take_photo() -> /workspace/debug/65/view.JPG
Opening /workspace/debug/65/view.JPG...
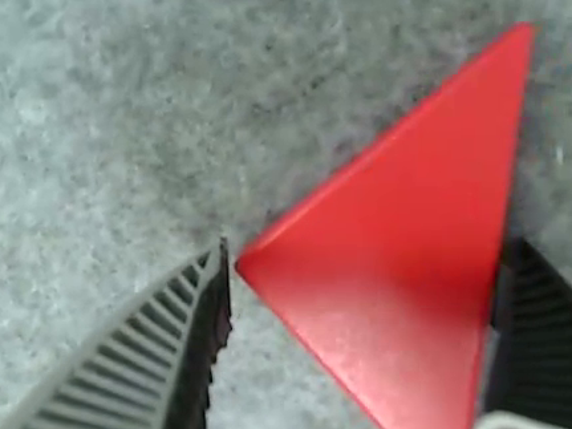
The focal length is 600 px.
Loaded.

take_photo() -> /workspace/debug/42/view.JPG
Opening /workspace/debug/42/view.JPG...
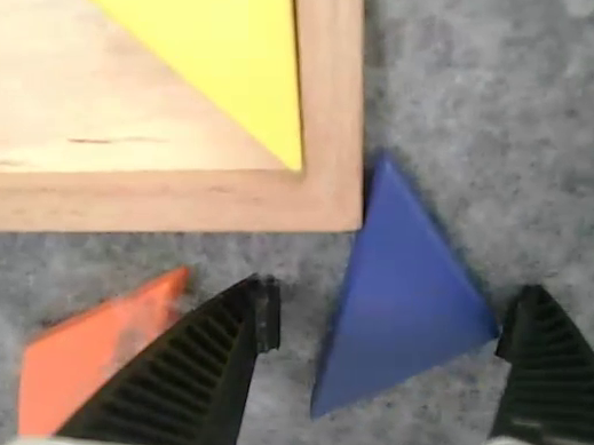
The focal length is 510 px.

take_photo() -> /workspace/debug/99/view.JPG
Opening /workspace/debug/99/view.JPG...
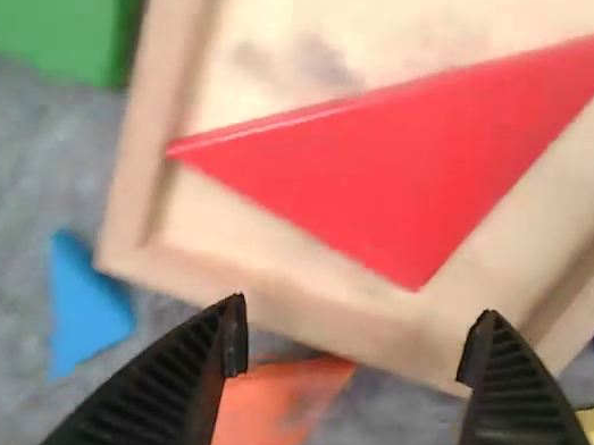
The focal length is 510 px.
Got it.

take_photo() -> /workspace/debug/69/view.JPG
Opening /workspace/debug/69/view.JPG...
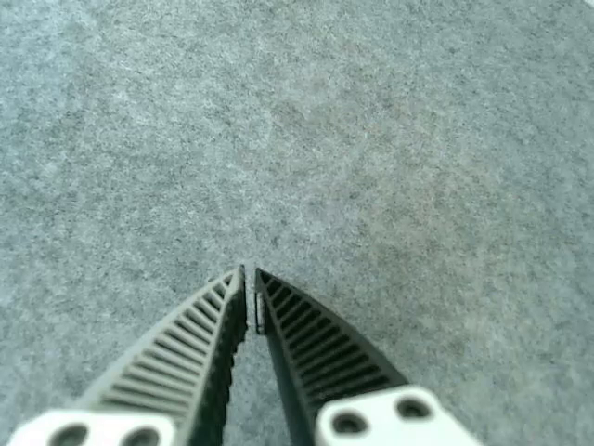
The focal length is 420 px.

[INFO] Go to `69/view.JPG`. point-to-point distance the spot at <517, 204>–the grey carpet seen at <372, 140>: 0.081 metres
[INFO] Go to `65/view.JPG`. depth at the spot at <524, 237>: 0.111 metres
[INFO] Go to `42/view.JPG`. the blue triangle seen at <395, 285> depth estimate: 0.108 metres
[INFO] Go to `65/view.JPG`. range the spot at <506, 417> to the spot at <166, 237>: 0.071 metres
